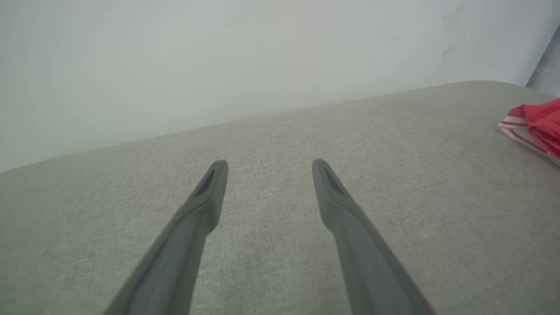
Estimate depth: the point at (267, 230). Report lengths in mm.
171 mm
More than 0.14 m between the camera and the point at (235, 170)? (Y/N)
Y
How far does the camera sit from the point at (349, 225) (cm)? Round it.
7 cm
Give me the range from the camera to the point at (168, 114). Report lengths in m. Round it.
0.51 m
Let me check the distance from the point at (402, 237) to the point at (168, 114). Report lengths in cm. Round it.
52 cm
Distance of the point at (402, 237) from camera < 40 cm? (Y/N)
Y
